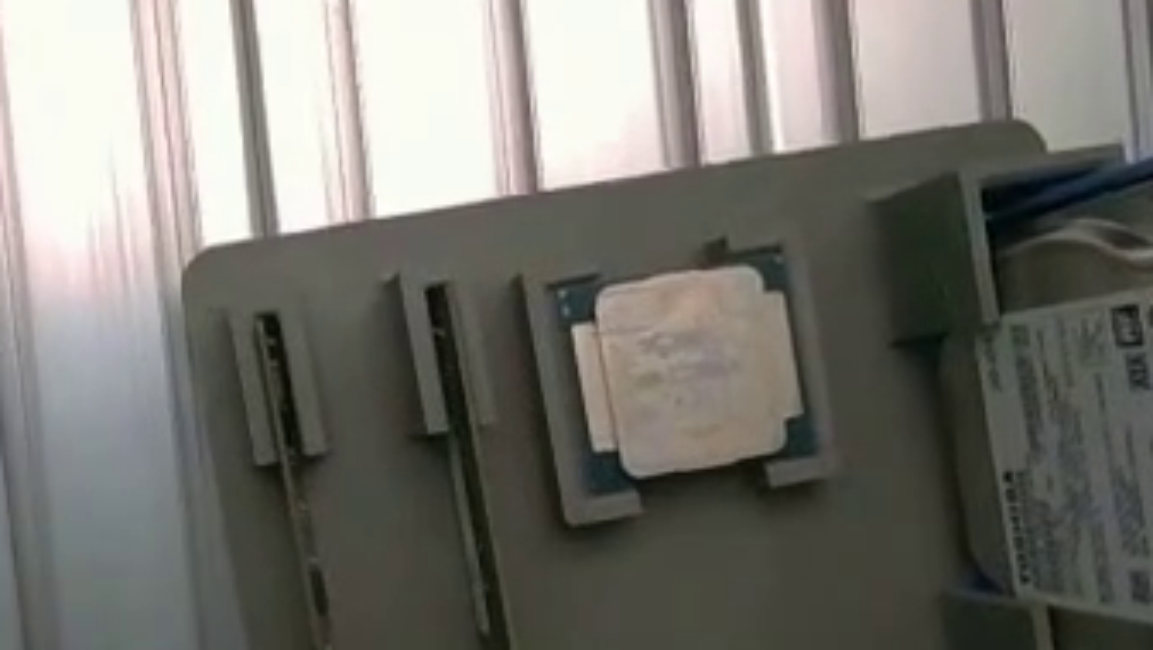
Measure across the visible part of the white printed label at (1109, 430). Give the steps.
Real size: about 6.3 cm
Opposite edges: (1090, 297), (1139, 625)
Size in pixels = sqrt((1139 - 1090)^2 + (625 - 297)^2) = 332 px
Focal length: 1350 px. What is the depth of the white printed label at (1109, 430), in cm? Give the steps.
Depth = focal length * real size / size in pixels = 1350 * 6.3 / 332 = 25.6 cm
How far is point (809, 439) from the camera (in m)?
0.301
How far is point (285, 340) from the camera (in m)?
0.278
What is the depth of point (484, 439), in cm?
30.3
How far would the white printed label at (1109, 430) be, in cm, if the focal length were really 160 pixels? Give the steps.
Depth = focal length * real size / size in pixels = 160 * 6.3 / 332 = 3.0 cm
